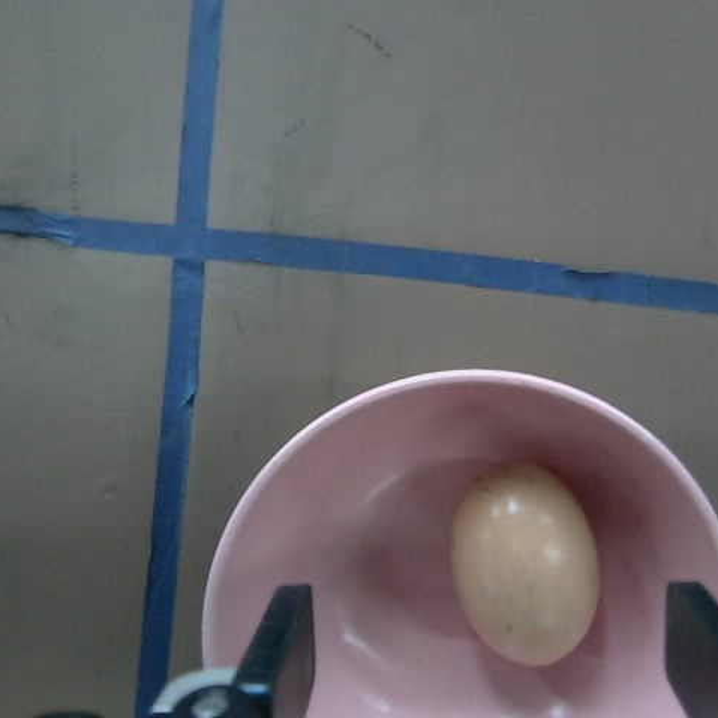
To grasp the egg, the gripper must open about four centimetres.
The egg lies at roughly nineteen centimetres from the camera.
